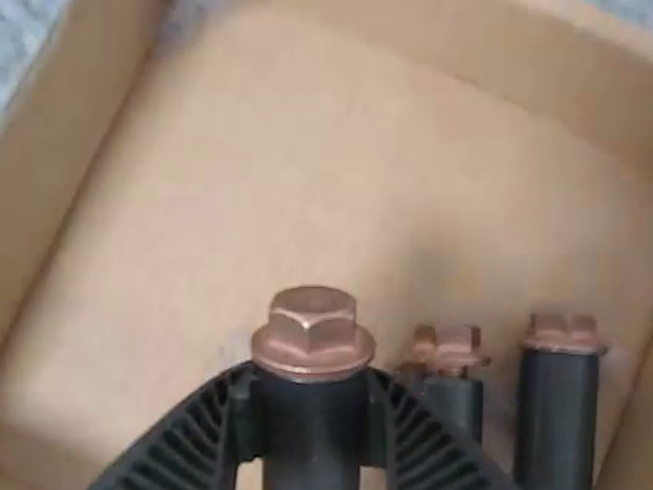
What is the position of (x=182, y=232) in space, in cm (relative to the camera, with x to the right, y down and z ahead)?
(-3.8, -0.3, 17.5)

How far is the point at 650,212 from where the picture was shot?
17.6 centimetres

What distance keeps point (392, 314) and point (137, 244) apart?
69 mm

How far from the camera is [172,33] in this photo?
0.614ft

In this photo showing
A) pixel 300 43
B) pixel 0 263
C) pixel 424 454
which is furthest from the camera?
pixel 300 43

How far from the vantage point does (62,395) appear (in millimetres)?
166

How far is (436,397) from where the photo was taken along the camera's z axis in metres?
0.155

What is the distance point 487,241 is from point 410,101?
45 millimetres

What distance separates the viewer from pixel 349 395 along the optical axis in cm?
11.6

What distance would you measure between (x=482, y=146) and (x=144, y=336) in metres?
0.103

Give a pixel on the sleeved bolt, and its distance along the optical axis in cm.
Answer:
[312,456], 11.5 cm

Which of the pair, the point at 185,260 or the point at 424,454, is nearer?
the point at 424,454

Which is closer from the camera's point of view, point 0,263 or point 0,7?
point 0,263

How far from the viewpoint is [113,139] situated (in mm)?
181

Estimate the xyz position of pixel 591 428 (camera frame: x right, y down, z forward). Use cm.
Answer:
(6.4, 4.4, 15.2)

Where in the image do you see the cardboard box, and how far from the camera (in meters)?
(574, 91), 0.168 meters

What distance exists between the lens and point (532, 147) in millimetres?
179

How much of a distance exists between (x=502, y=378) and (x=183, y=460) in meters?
0.098

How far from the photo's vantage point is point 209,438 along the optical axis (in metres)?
0.105
